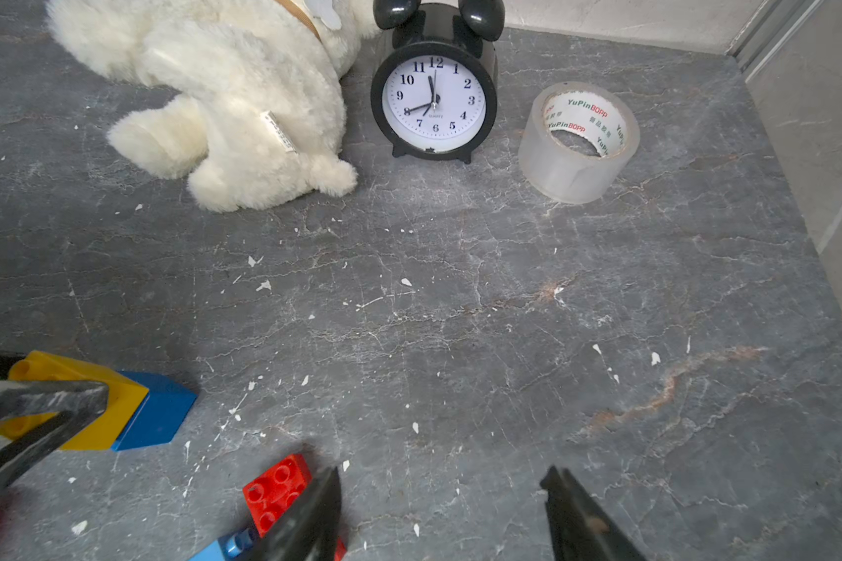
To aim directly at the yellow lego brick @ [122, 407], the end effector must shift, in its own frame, down.
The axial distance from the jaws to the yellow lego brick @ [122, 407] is 6.7 cm.
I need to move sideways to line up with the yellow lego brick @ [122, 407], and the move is 17.3 cm to the left.
